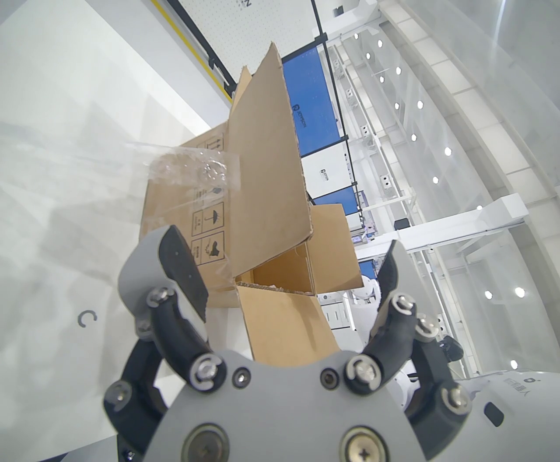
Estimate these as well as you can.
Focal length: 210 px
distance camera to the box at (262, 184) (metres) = 0.20
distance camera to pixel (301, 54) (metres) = 2.09
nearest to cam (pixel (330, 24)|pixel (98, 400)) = pixel (98, 400)
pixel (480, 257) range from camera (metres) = 4.94
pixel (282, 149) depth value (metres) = 0.19
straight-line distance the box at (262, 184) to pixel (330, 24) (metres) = 7.63
